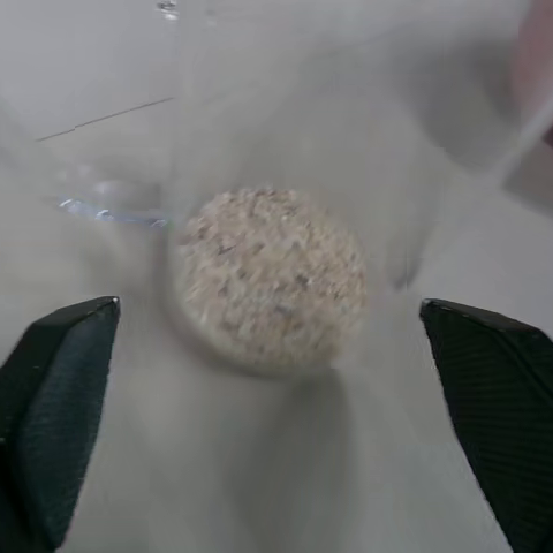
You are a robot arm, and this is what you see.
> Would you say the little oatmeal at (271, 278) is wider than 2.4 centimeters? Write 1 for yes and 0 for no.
1
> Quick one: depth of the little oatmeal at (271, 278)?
approximately 5.2 inches
